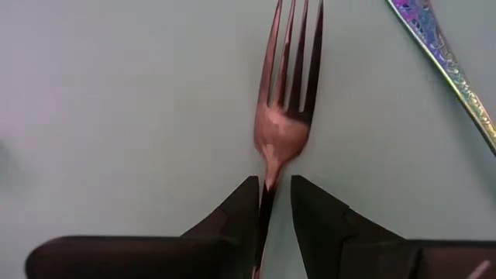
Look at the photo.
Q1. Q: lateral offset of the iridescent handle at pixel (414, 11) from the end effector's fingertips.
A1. 6.1 centimeters to the right to line up with the iridescent handle at pixel (414, 11).

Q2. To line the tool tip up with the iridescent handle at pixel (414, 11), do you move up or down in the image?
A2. Up.

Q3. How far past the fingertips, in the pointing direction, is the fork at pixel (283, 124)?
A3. Around 0.7 centimeters forward.

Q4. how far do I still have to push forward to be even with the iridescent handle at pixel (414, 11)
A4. Something like 2.5 centimeters.

